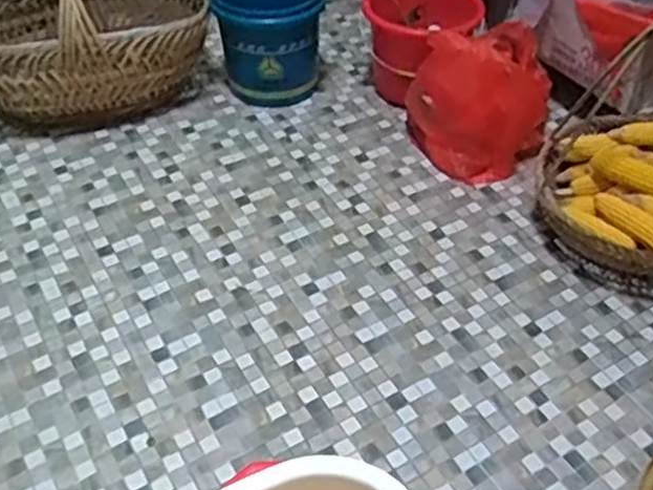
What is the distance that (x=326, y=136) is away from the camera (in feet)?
5.76

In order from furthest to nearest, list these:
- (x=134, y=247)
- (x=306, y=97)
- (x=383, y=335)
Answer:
(x=306, y=97) → (x=134, y=247) → (x=383, y=335)

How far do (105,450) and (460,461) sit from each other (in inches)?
21.92

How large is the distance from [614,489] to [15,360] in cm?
100.2

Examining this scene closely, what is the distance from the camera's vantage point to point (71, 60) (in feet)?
5.22

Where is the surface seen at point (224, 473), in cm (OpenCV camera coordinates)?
(-15.4, 35.0, 115.7)

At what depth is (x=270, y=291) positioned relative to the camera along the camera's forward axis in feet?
4.70

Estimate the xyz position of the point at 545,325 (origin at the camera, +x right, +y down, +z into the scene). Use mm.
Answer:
(405, 149, 1357)

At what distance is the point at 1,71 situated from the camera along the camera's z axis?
5.233ft

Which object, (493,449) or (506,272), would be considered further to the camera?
(506,272)

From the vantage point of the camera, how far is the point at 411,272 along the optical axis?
1.46 metres

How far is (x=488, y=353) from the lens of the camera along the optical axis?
131.6 centimetres

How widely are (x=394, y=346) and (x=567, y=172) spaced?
554 millimetres

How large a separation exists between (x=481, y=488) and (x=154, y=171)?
967 millimetres

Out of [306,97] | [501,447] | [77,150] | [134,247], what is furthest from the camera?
[306,97]

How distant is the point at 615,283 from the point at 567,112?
50.1 cm

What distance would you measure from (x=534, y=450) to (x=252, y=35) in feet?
3.52

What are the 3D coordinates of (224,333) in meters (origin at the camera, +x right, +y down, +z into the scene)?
(-0.179, 0.158, 1.354)

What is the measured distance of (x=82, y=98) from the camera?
167.2 cm

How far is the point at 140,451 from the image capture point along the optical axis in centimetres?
119.1

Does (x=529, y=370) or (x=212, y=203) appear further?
(x=212, y=203)

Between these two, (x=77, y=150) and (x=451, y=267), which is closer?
(x=451, y=267)

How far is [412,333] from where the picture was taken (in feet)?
4.43
